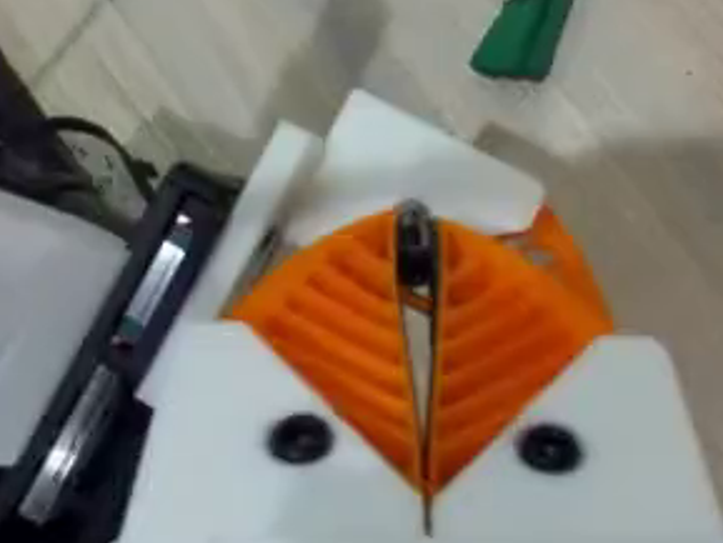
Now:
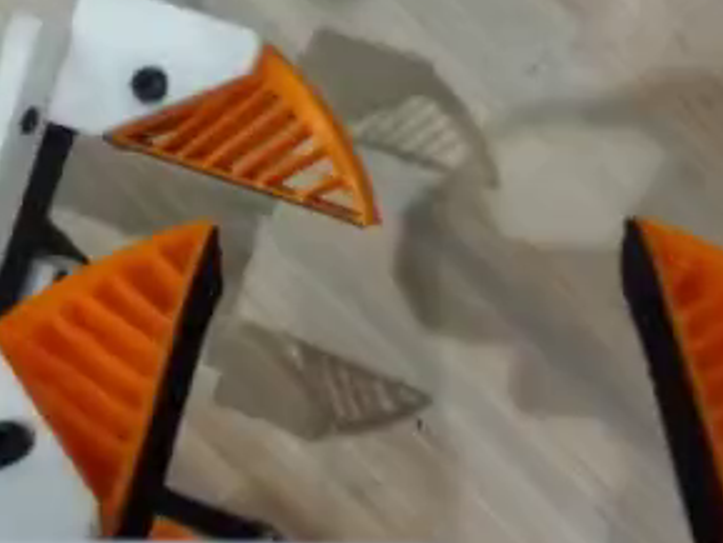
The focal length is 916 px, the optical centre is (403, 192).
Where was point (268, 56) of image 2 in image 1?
[545, 208]
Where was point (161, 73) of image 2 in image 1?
[424, 208]
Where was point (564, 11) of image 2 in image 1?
out of view
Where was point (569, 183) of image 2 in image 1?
out of view
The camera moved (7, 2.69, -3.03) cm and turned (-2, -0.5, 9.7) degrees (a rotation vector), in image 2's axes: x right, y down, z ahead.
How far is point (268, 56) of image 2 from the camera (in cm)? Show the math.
Match in image 1: (545, 208)
Lens distortion: small
Corrected for the turn = (545, 208) rotated by (2, 0.5, -9.7) degrees = (551, 151)
Shift in x = 551 - 268 = 283 px
Pixels from centre = 551 - 403 = 148 px
Depth = (focal length * move right - pixels from centre * move ahead) / shift = (916 * 7 - 148 * (-3.03)) / 283 = (6412 - (-448.44)) / 283 = 6860.44 / 283 = 24.2 cm
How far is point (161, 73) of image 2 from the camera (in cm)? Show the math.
Match in image 1: (424, 208)
Lens distortion: small
Corrected for the turn = (424, 208) rotated by (2, 0.5, -9.7) degrees = (432, 172)
Shift in x = 432 - 161 = 271 px
Pixels from centre = 432 - 403 = 29 px
Depth = (focal length * move right - pixels from centre * move ahead) / shift = (916 * 7 - 29 * (-3.03)) / 271 = (6412 - (-87.87)) / 271 = 6499.87 / 271 = 24.0 cm
